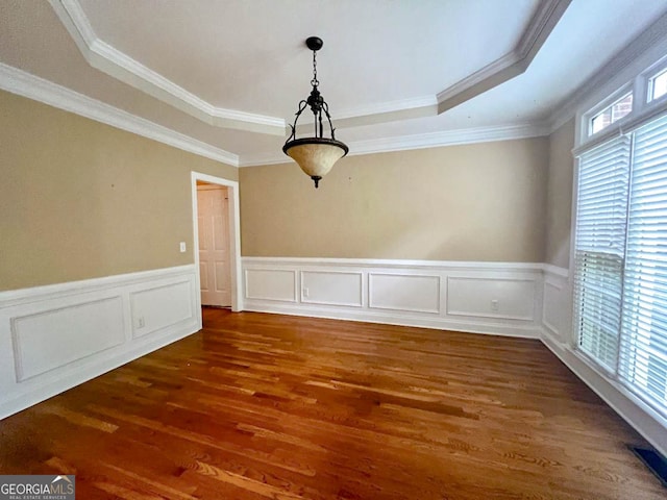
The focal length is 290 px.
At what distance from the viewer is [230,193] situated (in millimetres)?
4742

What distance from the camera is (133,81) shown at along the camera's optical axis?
2.46 m

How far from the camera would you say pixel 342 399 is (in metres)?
2.30

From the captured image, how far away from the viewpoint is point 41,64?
208cm

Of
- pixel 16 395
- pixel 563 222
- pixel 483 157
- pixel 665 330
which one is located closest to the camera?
pixel 665 330

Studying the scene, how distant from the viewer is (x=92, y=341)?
2744 mm

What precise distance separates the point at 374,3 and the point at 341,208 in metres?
2.67

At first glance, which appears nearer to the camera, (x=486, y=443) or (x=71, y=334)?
(x=486, y=443)

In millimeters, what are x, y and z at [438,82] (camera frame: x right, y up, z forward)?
(1021, 1630, 2779)

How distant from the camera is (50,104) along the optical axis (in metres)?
2.40

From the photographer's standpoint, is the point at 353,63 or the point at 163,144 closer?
the point at 353,63

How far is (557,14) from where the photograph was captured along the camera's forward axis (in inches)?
66.5

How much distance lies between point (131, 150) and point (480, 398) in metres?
4.18

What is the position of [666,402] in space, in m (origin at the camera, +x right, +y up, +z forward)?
(1.97, -0.90, 1.69)

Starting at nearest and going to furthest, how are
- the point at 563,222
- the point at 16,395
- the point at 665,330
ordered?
the point at 665,330 → the point at 16,395 → the point at 563,222

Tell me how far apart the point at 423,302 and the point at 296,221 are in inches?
89.6

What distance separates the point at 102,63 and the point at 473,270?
4291mm

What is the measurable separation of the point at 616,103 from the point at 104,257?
472cm

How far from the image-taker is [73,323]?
8.53 ft

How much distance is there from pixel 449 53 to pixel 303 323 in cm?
357

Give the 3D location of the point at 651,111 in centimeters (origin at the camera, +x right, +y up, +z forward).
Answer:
(196, 85, 176)

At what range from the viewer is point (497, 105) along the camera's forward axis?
2881 millimetres
